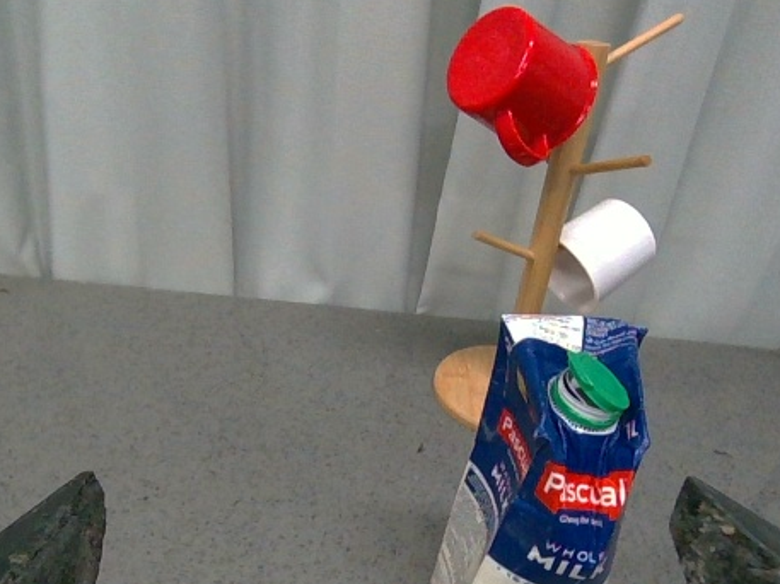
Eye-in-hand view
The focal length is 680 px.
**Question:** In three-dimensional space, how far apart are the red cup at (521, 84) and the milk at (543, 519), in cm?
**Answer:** About 25.8 cm.

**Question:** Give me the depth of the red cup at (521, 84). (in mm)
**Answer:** About 398 mm.

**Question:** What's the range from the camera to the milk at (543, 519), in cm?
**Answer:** About 28.3 cm.

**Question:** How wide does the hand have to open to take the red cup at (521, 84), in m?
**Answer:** About 0.092 m.

